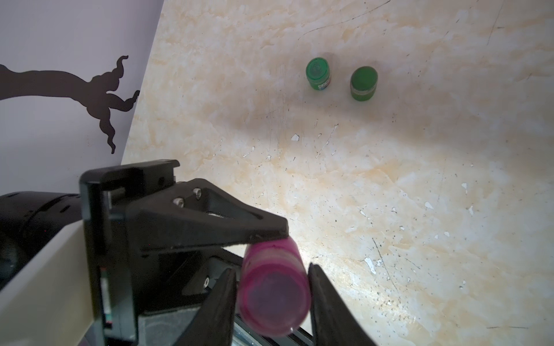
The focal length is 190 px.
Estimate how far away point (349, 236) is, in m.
0.283
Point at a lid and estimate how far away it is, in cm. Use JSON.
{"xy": [364, 76], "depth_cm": 25.3}
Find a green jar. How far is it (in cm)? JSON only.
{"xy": [318, 72], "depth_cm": 28.2}
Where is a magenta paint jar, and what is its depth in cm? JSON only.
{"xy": [274, 297], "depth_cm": 8.4}
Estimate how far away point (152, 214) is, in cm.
9.3
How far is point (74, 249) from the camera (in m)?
0.091
